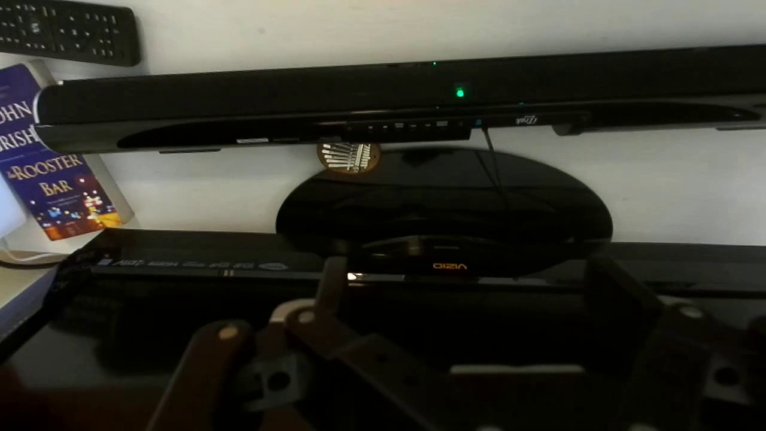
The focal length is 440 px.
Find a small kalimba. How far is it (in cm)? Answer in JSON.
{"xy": [349, 157], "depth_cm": 46.5}
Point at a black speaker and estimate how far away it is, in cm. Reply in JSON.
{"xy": [239, 104], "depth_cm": 40.9}
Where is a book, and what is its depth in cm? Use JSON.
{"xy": [60, 174], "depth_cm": 48.8}
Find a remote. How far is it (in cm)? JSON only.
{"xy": [72, 32], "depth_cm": 41.6}
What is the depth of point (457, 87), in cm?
39.9
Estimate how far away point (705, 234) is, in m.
0.525
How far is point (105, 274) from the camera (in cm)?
43.1
